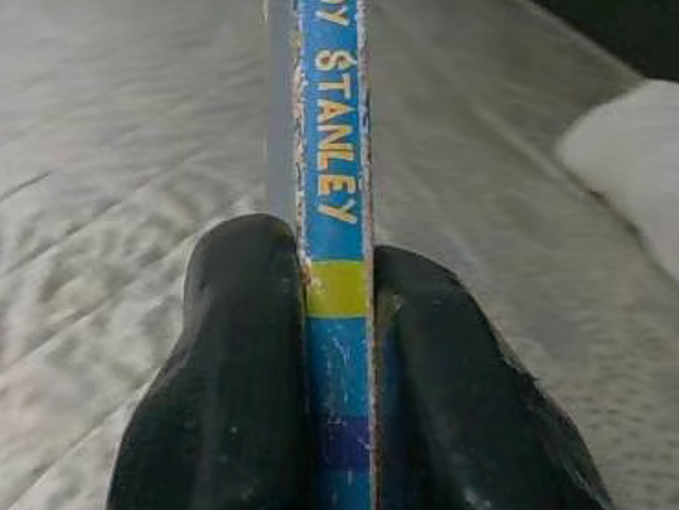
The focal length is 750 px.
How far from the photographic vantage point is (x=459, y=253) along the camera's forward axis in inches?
31.72

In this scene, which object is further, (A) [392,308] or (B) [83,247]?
(B) [83,247]

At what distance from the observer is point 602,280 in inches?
31.91

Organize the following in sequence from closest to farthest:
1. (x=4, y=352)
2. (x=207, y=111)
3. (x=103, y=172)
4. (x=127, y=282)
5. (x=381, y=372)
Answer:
1. (x=381, y=372)
2. (x=4, y=352)
3. (x=127, y=282)
4. (x=103, y=172)
5. (x=207, y=111)

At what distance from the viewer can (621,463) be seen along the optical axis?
2.010 feet

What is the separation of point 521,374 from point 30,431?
0.55 metres

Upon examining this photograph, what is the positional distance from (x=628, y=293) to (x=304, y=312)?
78.2 cm

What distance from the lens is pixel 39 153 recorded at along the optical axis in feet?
2.78

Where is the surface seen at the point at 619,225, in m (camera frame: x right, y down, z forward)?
(0.324, -0.035, 0.901)

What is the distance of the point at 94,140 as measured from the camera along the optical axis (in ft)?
2.91

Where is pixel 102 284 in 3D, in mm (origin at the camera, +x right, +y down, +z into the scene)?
(-222, 28, 688)

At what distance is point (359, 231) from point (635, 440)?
61.8 cm

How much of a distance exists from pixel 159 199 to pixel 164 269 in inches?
4.68

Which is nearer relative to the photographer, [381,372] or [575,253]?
[381,372]

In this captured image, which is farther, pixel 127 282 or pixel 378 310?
pixel 127 282

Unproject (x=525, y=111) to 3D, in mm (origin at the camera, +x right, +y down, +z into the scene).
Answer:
(268, -209, 1106)

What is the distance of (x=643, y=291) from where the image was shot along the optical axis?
2.651 ft

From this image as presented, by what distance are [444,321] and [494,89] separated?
1.13 meters

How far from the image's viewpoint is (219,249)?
0.09m

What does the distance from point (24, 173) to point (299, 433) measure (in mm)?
832

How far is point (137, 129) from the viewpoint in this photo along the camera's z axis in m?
0.92

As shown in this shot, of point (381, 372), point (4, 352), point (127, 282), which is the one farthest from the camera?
point (127, 282)

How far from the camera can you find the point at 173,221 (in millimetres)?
778
